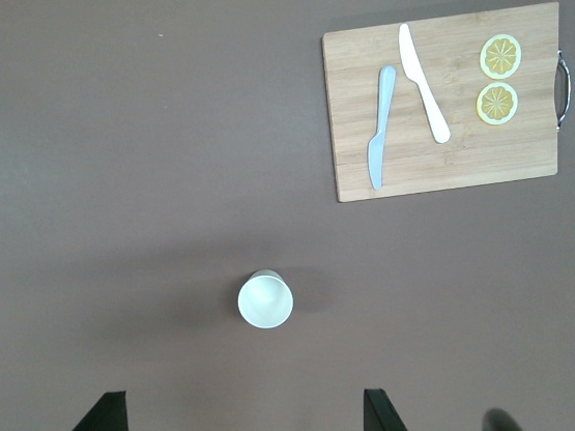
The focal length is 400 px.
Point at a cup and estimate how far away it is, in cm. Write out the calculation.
Location: (265, 295)
Opposite edges: (248, 322), (283, 279)
Size in pixels = √((283 − 248)² + (322 − 279)²) = 55 px
Real size ≈ 7.7 cm
Distance = focal length × real size ÷ size in pixels = 400 × 7.7 ÷ 55 = 56.0 cm
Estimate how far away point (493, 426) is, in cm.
21.5
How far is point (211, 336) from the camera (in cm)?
65.4
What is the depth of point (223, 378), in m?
0.667
